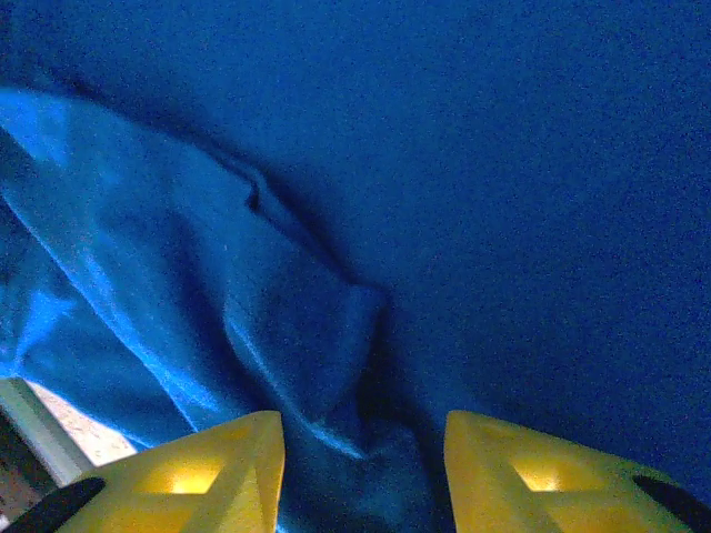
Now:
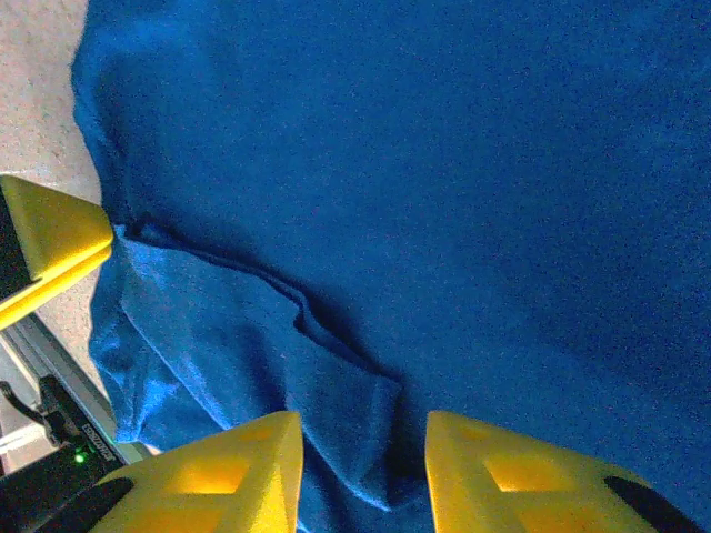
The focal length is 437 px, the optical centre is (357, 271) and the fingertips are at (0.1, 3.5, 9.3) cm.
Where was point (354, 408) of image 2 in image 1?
[321, 323]
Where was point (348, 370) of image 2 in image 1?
[317, 272]
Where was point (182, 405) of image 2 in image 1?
[81, 330]
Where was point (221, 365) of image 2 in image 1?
[136, 267]
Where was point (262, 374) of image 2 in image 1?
[190, 279]
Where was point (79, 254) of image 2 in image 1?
out of view
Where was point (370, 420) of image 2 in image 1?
[342, 340]
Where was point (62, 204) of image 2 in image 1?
out of view
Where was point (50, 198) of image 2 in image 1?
out of view
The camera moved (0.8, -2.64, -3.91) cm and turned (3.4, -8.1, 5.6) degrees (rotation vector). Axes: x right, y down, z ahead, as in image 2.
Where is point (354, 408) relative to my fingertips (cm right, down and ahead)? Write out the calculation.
Match in image 1: (321, 323)
Lens distortion: small
Corrected for the turn = (321, 323) rotated by (-3.4, 8.1, -5.6) degrees = (389, 350)
Parallax in y = 350 − 408 = -58 px
Pixels from centre = 350 − 271 = 79 px
Depth = (focal length × move down − pixels from centre × move ahead) / parallax = (437 × (-2.64) − 79 × (-3.91)) / (-58) = (-1153.68 − (-308.89)) / (-58) = -844.79 / (-58) = 14.6 cm
Right of the camera = (x − centre x) × depth / focal length = (354 − 357) × 14.6 / 437 = -0.1 cm
Down from the camera = (y − centre y) × depth / focal length = (408 − 271) × 14.6 / 437 = 4.6 cm
From the fingertips = (right, down, depth) − fingertips = (-0.1, 4.6, 14.6) − (0.1, 3.5, 9.3) = (-0.2, 1.1, 5.3) cm
Between the fingers? no
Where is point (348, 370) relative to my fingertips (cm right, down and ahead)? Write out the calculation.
Match in image 1: (317, 272)
Lens distortion: small
Corrected for the turn = (317, 272) rotated by (-3.4, 8.1, -5.6) degrees = (380, 299)
Parallax in y = 299 − 370 = -71 px
Pixels from centre = 299 − 271 = 28 px
Depth = (focal length × move down − pixels from centre × move ahead) / parallax = (437 × (-2.64) − 28 × (-3.91)) / (-71) = (-1153.68 − (-109.48)) / (-71) = -1044.2 / (-71) = 14.7 cm
Right of the camera = (x − centre x) × depth / focal length = (348 − 357) × 14.7 / 437 = -0.3 cm
Down from the camera = (y − centre y) × depth / focal length = (370 − 271) × 14.7 / 437 = 3.3 cm
From the fingertips = (right, down, depth) − fingertips = (-0.3, 3.3, 14.7) − (0.1, 3.5, 9.3) = (-0.4, -0.2, 5.4) cm
Between the fingers? no
